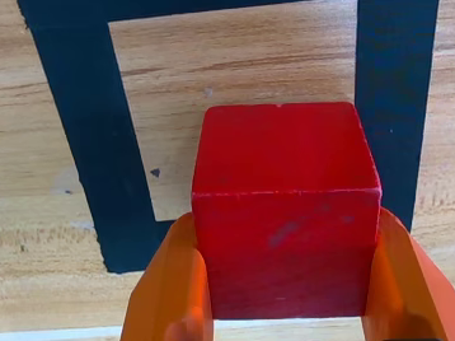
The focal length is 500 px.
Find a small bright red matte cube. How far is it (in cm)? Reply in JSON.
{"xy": [285, 195], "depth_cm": 10.3}
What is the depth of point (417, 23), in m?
0.125
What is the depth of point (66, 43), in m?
0.127
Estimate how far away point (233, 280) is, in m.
0.116
